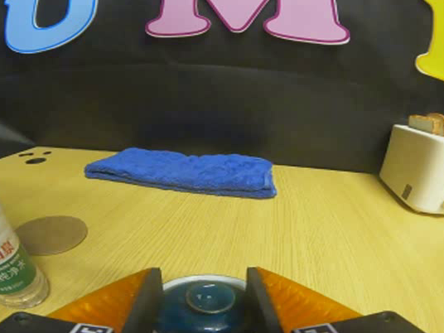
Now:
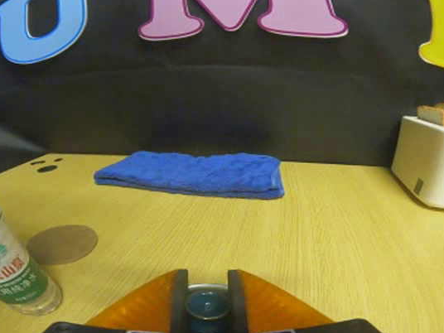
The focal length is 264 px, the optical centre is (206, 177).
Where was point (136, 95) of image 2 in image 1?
[133, 91]
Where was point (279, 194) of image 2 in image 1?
[271, 194]
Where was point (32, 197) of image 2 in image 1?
[20, 187]
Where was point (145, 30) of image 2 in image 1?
[152, 26]
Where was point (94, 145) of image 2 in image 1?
[85, 140]
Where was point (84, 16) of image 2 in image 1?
[93, 10]
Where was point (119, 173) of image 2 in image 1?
[111, 167]
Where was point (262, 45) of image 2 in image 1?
[265, 48]
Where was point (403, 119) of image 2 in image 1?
[394, 127]
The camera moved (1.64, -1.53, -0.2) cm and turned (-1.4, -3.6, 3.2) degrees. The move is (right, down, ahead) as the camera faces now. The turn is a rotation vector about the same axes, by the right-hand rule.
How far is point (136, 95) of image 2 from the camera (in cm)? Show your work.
Match in image 1: (133, 91)
Lens distortion: too large to triangulate
Estimated depth ≈ 53.3 cm
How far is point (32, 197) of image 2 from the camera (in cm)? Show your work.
Match in image 1: (20, 187)
Lens distortion: too large to triangulate
Estimated depth ≈ 42.7 cm
